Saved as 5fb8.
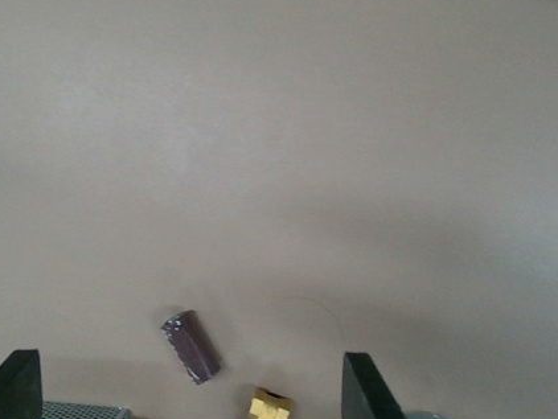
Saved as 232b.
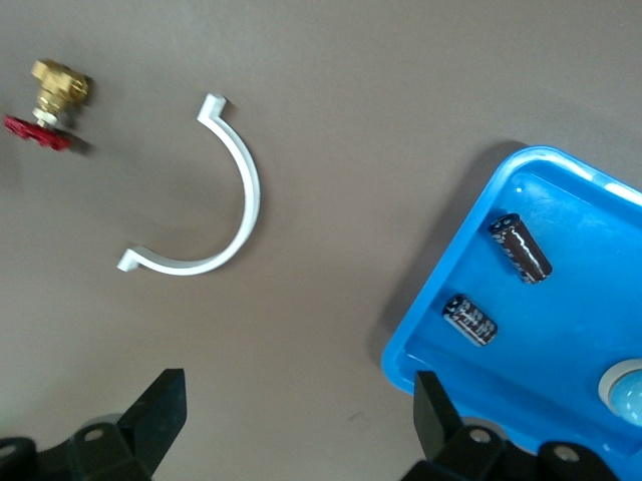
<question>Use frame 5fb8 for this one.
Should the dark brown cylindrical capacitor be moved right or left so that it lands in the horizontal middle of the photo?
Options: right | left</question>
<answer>right</answer>
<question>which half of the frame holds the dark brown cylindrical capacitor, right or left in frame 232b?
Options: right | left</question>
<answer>right</answer>
